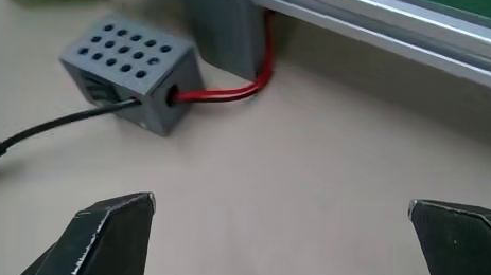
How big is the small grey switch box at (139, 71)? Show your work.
True size ≈ 6.1 cm
Edges: (78, 41), (179, 91)
Apparent size = √((179 − 78)² + (91 − 41)²) = 113 px
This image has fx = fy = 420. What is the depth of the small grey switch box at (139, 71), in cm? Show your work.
Distance = focal length × true size / apparent size = 420 × 6.1 / 113 = 22.7 cm
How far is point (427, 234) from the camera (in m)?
0.096
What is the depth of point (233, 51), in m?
0.228
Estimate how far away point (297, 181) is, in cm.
19.8
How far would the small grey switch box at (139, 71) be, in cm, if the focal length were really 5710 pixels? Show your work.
Distance = focal length × true size / apparent size = 5710 × 6.1 / 113 = 308.2 cm
